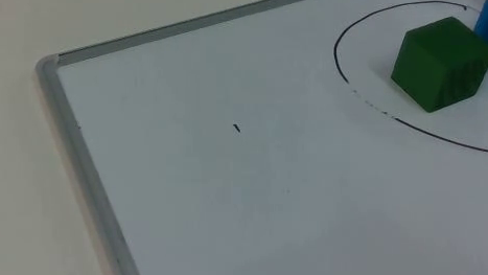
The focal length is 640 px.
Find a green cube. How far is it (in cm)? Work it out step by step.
Position in the image: (444, 64)
Opposite edges: (404, 36), (476, 91)
Size in pixels = √((476 − 404)² + (91 − 36)²) = 91 px
Real size ≈ 7.8 cm
Distance from the camera = focal length × real size ÷ size in pixels = 640 × 7.8 ÷ 91 = 54.9 cm
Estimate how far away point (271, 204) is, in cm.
47.4
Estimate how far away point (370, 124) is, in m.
0.528
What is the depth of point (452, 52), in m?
0.508
